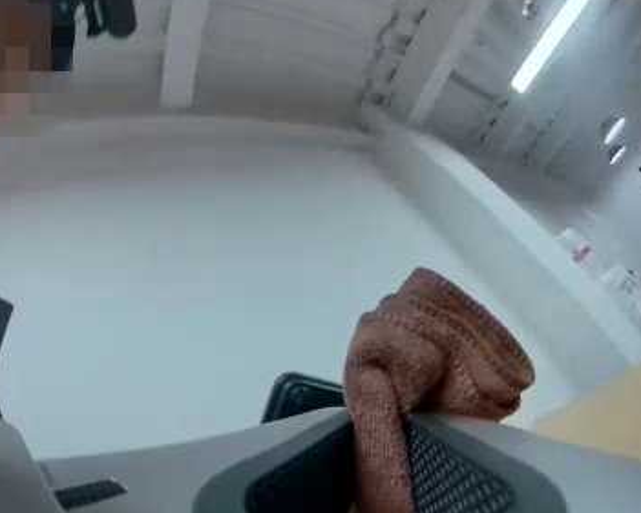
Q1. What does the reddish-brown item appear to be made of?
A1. Knitted fabric

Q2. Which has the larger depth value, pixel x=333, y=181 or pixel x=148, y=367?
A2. pixel x=333, y=181

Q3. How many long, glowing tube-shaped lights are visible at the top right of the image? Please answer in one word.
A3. One

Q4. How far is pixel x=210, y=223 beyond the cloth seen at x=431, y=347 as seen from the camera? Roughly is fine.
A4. 0.93 metres

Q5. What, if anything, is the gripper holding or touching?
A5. A reddish-brown knitted cloth item

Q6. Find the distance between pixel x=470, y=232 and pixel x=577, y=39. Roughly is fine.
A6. 3.39 metres

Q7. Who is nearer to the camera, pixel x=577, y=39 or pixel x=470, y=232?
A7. pixel x=470, y=232

